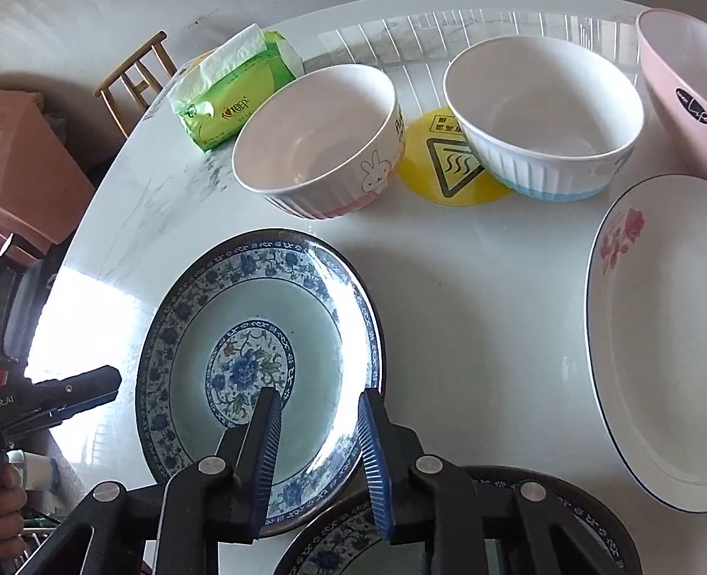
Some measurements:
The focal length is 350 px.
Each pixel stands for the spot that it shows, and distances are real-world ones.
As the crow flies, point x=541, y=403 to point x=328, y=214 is 15.8 cm.
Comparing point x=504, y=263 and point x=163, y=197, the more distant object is point x=163, y=197.
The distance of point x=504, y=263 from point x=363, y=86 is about 14.5 cm.
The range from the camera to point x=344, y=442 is 16.4 cm.
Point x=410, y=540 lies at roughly 6.4 cm from the camera.
